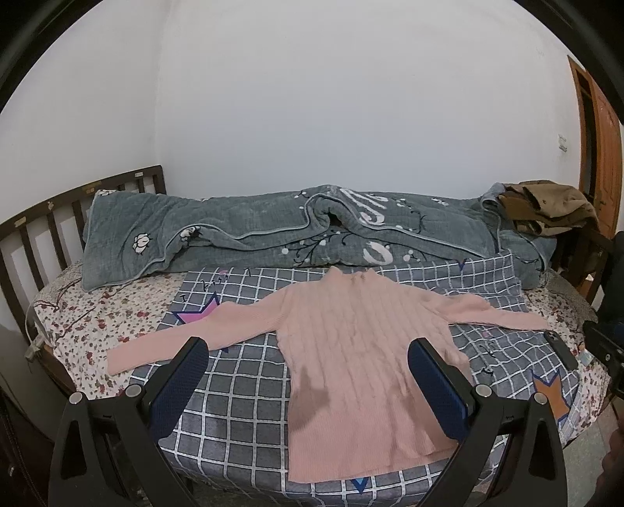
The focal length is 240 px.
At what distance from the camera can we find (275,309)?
0.521m

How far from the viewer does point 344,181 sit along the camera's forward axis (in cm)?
98.3

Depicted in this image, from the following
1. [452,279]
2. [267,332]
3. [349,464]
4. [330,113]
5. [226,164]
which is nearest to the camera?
[349,464]

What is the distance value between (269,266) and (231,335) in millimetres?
274

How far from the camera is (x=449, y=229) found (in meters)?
0.675

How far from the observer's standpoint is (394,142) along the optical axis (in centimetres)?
87.3

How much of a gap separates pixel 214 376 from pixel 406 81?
1227 mm

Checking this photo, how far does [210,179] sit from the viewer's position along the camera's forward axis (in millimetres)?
1040

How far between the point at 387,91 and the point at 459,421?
1129mm

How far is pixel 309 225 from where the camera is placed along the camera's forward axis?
0.694m

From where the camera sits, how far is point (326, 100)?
830 millimetres

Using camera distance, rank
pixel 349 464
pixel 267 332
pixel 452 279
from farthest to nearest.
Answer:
pixel 452 279 > pixel 267 332 > pixel 349 464

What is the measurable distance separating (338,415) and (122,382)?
39.7 centimetres

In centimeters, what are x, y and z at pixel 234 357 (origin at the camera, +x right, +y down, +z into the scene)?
(-13.4, 15.6, 40.2)

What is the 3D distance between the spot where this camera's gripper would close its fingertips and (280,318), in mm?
374

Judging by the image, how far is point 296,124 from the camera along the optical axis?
0.892 meters

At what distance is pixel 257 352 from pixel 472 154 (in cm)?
118.1

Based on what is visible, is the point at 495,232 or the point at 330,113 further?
the point at 330,113

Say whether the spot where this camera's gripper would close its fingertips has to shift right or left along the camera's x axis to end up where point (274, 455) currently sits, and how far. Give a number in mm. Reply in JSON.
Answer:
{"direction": "left", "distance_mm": 47}

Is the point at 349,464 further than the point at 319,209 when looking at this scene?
No

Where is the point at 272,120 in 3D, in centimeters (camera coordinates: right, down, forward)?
(-15.6, -65.8, 89.2)

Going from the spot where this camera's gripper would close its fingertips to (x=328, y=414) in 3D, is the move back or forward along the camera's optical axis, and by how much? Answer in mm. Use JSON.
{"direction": "forward", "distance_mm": 173}

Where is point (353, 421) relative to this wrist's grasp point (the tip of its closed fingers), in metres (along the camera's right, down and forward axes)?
(0.065, 0.183, 0.164)

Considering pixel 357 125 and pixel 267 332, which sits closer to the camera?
pixel 267 332

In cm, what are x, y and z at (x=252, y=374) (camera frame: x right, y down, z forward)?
(-9.2, 17.2, 36.8)

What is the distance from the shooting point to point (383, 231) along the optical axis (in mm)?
681

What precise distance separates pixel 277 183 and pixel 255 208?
32.8 centimetres
